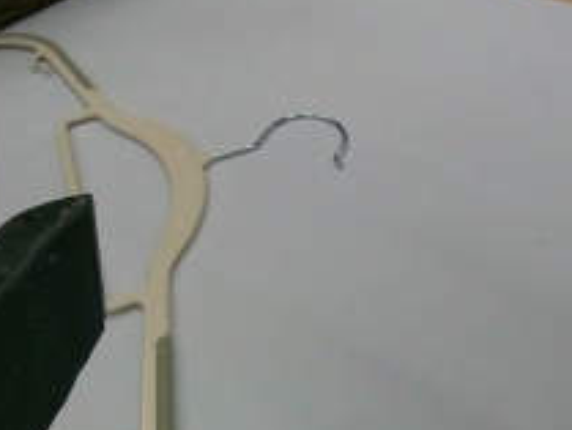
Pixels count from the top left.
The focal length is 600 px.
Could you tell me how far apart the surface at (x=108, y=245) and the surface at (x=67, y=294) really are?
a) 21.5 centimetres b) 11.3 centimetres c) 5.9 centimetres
a
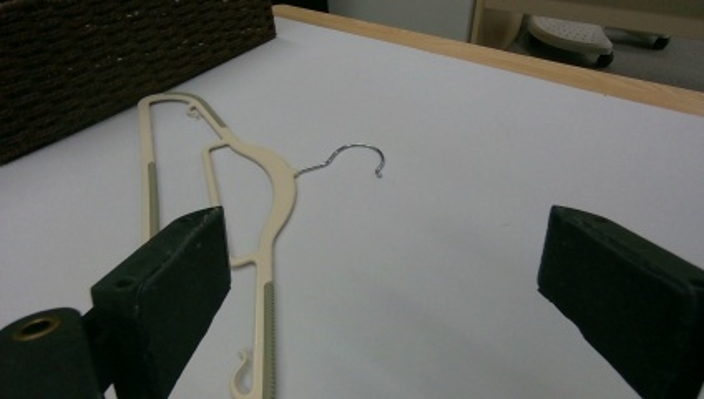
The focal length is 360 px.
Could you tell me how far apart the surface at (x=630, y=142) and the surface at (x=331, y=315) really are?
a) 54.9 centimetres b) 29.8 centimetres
b
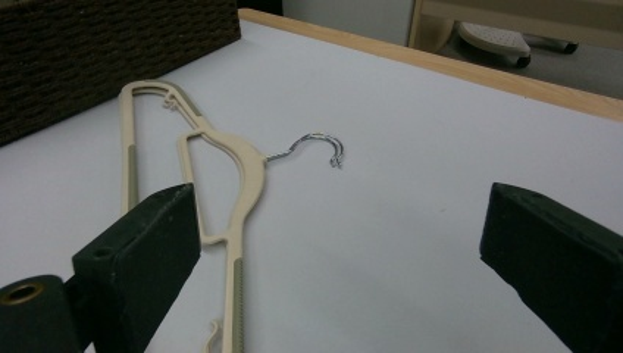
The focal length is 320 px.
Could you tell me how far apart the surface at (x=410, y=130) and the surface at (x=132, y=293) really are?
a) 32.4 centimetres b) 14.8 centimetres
a
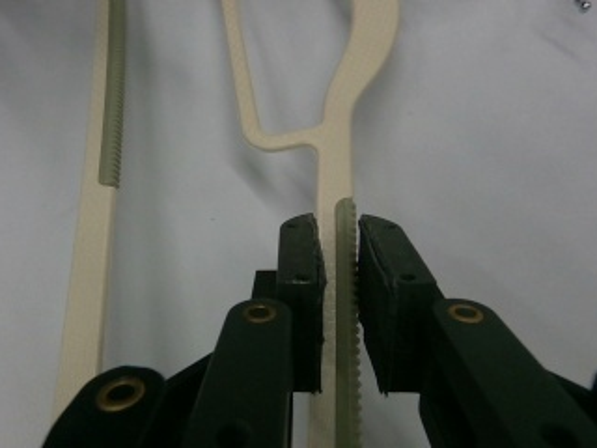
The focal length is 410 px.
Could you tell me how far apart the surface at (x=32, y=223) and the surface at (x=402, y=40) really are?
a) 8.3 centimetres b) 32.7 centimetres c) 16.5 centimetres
c
